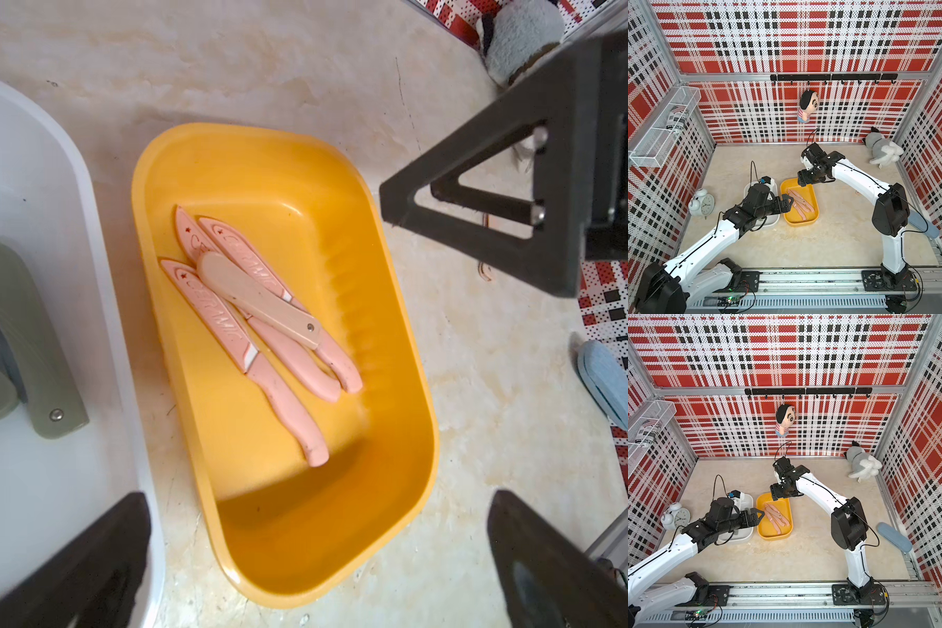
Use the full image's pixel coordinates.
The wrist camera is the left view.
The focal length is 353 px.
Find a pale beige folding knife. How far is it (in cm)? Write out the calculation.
Position in the image: (261, 301)
Endpoints: (201, 260), (323, 346)
Apparent span = √((323 − 201)² + (346 − 260)²) = 149 px
Physical span ≈ 10.6 cm
Depth = focal length × physical span / apparent span = 353 × 10.6 / 149 = 25.1 cm
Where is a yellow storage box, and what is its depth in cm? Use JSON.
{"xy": [299, 517], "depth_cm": 23.9}
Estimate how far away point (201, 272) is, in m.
0.234
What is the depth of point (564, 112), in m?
0.105
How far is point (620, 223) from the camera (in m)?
0.107
